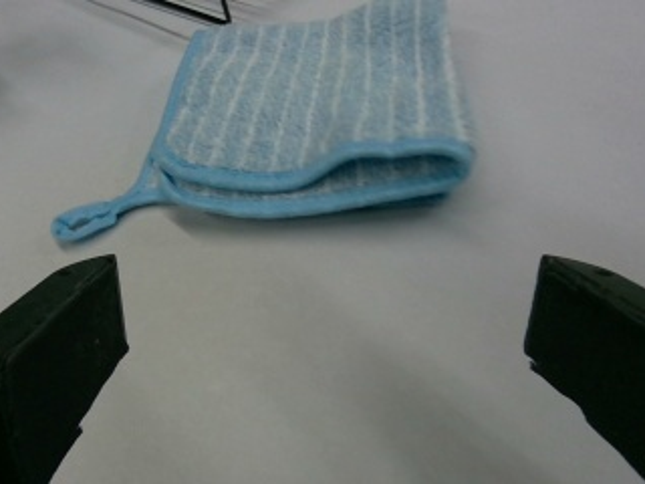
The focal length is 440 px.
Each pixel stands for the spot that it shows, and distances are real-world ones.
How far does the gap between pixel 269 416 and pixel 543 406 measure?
0.087 meters

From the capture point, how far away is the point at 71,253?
0.202 m

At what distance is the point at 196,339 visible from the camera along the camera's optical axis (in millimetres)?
167

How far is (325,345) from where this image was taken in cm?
16.2

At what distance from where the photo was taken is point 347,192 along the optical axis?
0.599 feet

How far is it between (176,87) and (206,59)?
27 mm

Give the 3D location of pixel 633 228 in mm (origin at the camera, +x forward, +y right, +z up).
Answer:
(180, 120, 5)

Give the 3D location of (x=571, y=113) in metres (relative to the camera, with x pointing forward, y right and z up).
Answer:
(0.223, 0.120, 0.062)

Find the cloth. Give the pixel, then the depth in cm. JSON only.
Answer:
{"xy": [325, 113], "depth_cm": 20.9}

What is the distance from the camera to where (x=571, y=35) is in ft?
0.865

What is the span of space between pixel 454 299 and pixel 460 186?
58mm

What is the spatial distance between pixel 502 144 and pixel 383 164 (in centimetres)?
7.0

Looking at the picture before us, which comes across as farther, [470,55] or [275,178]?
[470,55]

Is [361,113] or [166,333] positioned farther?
[361,113]

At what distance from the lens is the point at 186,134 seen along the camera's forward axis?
0.685 feet

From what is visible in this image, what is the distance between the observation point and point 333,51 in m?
0.243

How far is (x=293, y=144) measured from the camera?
0.200 m

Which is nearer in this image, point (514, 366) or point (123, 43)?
point (514, 366)
